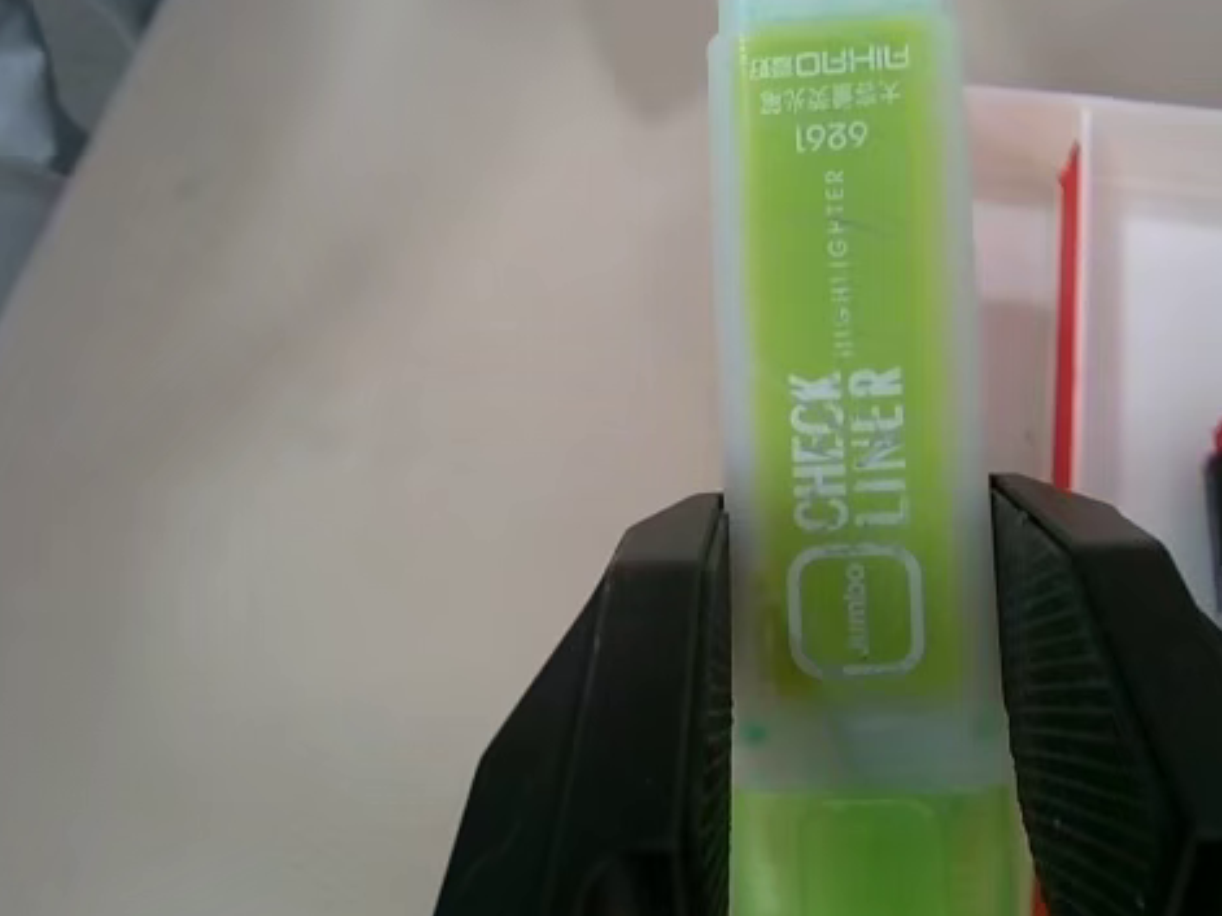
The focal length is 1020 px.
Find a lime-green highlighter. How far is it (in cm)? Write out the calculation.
Pixel: (834, 343)
Opposite edges: (731, 520), (988, 514)
Size in pixels = √((988 - 731)² + (520 - 514)²) = 257 px
Physical size ≈ 2.3 cm
Distance = focal length · physical size / size in pixels = 1020 · 2.3 / 257 = 9.1 cm
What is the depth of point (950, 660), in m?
0.088
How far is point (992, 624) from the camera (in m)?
0.089
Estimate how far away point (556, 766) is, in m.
0.063
